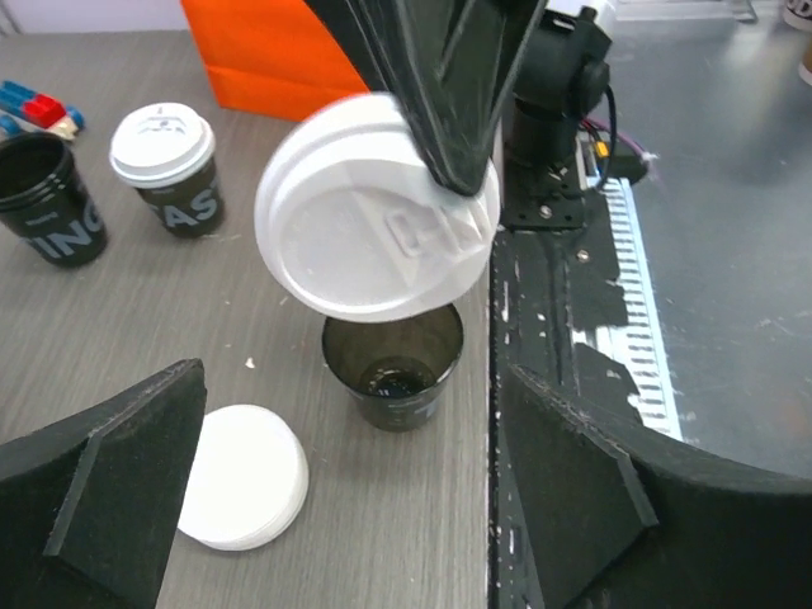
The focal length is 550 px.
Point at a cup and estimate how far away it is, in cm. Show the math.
Pixel: (33, 215)
Endpoints: (15, 234), (74, 161)
Size in pixels = √((74 - 15)² + (234 - 161)²) = 94 px
Physical size ≈ 8.1 cm
Depth = focal length × physical size / size in pixels = 550 × 8.1 / 94 = 47.4 cm
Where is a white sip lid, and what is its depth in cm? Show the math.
Pixel: (373, 240)
Endpoints: (275, 151), (474, 284)
Size in pixels = √((474 - 275)² + (284 - 151)²) = 239 px
Physical size ≈ 8.1 cm
Depth = focal length × physical size / size in pixels = 550 × 8.1 / 239 = 18.6 cm
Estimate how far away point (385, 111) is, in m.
0.165
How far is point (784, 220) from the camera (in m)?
0.477
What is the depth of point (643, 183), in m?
0.518
